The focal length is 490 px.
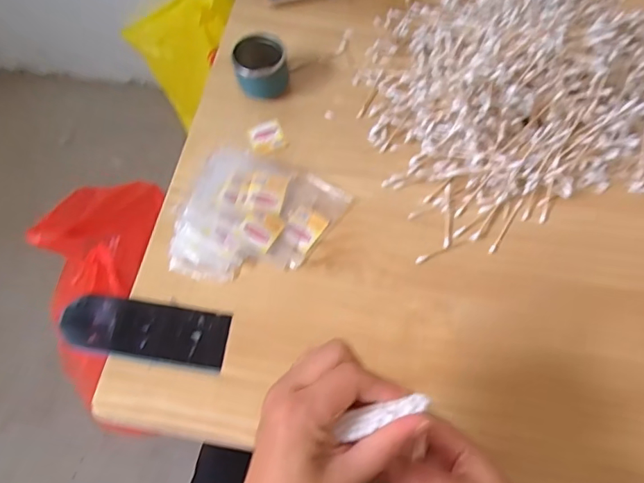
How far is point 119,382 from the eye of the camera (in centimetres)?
47.7

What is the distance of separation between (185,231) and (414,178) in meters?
0.256

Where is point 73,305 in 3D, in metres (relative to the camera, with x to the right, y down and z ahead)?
(-0.259, 0.067, 0.519)

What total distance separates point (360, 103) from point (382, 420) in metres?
0.418

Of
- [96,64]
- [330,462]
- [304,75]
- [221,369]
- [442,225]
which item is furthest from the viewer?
[96,64]

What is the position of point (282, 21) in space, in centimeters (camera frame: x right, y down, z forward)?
(-5.3, -29.4, 65.9)

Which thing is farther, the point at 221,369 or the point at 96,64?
the point at 96,64

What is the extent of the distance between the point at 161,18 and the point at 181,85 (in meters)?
0.136

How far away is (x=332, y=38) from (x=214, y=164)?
0.241m

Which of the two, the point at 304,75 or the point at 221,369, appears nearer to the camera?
the point at 221,369

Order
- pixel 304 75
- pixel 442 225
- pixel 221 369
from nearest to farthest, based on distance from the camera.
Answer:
pixel 221 369
pixel 442 225
pixel 304 75

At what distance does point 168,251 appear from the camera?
53.1 centimetres

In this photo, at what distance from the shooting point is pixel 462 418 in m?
0.463

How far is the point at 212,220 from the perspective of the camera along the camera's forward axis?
52.3 centimetres

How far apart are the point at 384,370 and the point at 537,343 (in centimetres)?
15.0

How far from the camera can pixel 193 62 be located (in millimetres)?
1032

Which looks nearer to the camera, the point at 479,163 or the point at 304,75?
the point at 479,163

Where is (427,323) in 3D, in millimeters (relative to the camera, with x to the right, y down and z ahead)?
(106, 82, 493)

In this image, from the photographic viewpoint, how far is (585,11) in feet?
1.911

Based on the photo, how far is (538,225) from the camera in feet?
1.709

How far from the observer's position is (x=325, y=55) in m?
0.640

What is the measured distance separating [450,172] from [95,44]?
1.203 meters

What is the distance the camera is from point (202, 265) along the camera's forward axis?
513 mm
